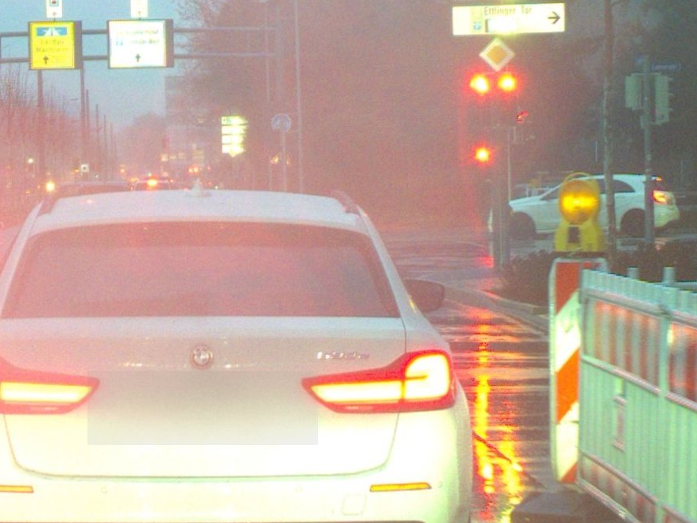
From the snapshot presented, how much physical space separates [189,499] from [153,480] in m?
0.12

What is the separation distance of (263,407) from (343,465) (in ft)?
0.96

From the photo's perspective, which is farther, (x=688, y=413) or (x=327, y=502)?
(x=688, y=413)

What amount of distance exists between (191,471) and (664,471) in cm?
295

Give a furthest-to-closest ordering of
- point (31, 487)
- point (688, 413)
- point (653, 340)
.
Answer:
point (653, 340) → point (688, 413) → point (31, 487)

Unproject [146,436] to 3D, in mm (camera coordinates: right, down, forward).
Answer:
(-600, 515, 7981)

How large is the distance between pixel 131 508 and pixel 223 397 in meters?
0.42

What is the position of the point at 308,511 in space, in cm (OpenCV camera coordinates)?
(-12, 73, 800)

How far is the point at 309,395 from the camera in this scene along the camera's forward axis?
802 centimetres

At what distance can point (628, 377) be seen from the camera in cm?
1219

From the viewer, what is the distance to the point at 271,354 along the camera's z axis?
316 inches

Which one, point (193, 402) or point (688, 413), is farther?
point (688, 413)

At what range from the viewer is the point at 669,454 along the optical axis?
10.3m

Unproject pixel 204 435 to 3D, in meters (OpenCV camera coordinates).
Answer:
(-0.43, 0.52, 8.00)

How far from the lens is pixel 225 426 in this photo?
7.99 meters

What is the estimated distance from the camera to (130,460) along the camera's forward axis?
7.97 m

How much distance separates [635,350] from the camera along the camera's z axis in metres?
11.5

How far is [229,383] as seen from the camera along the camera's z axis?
8010mm

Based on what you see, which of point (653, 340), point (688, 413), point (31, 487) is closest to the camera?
point (31, 487)

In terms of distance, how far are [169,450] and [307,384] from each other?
456 mm

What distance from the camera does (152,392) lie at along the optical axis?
7998 mm

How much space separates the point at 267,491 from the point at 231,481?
0.11 m
